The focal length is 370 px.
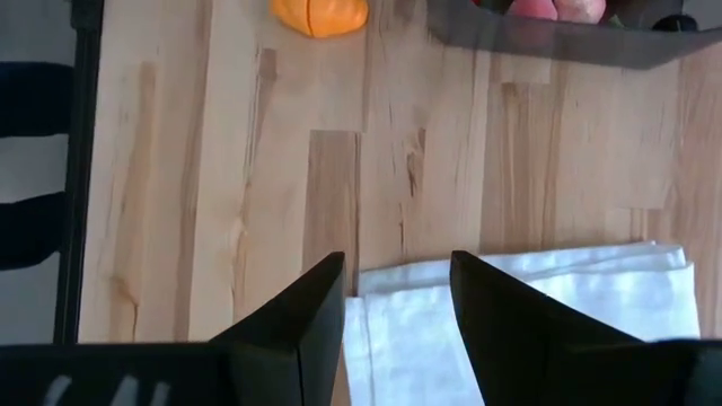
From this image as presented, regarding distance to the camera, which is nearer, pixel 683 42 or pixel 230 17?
pixel 683 42

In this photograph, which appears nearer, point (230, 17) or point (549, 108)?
point (549, 108)

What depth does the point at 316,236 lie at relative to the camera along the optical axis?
10.92 inches

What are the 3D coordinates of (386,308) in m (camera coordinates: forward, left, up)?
(0.258, -0.012, -0.073)

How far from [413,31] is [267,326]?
0.877ft

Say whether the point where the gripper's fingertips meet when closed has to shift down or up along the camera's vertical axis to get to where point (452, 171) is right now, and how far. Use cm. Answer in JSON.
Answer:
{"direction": "up", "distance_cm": 4.3}

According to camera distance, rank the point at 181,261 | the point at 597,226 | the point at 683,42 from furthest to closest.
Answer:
the point at 181,261 → the point at 597,226 → the point at 683,42

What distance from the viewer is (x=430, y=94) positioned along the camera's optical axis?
0.274 m

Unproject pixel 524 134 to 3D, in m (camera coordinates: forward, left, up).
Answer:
(0.268, -0.114, 0.051)

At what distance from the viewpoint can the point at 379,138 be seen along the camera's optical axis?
0.906 feet

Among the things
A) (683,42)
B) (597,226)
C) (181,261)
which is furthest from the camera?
(181,261)

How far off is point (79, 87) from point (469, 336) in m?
0.358

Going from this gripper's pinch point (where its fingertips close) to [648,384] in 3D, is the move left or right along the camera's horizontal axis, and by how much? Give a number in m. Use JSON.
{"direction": "right", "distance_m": 0.020}

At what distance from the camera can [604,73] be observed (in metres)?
0.264

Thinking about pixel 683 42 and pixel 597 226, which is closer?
pixel 683 42

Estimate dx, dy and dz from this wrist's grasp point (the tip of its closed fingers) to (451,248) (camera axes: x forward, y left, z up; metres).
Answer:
(0.160, -0.050, -0.014)

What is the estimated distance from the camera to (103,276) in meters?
0.290

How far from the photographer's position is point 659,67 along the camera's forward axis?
26.1 centimetres

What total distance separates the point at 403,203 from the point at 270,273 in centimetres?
11.4

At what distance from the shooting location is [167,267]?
28.6 centimetres

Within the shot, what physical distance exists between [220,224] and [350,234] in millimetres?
102

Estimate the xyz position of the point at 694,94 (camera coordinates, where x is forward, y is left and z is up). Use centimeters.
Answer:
(25.9, -23.2, 7.9)

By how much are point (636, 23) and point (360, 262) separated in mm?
264

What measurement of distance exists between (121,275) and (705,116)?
452 mm

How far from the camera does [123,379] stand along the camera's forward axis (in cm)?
3.6

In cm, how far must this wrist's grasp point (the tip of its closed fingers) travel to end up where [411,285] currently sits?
16.2

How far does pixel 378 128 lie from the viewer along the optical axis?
0.276m
